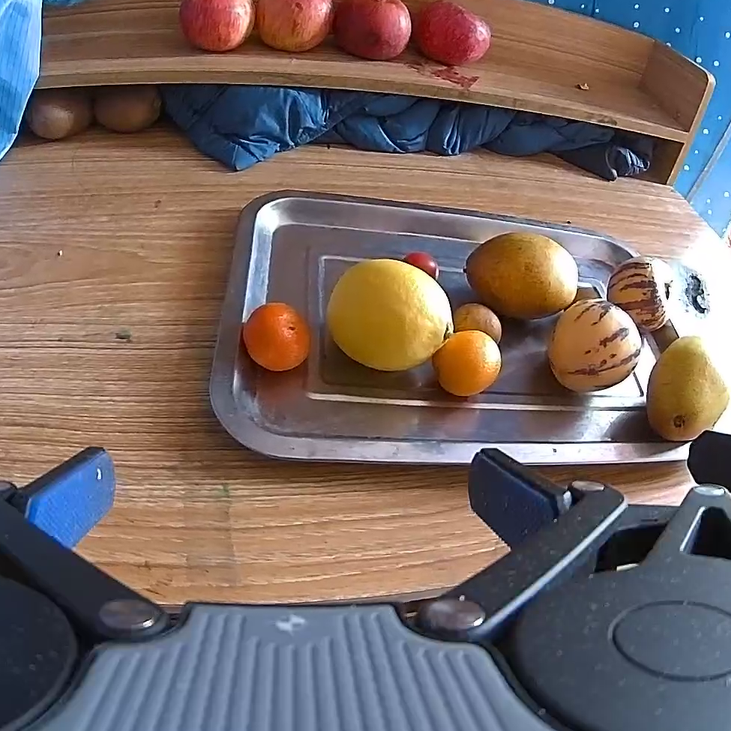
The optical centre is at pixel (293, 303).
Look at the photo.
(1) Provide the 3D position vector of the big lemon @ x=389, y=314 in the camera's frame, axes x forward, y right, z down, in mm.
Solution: (260, 46, -1)
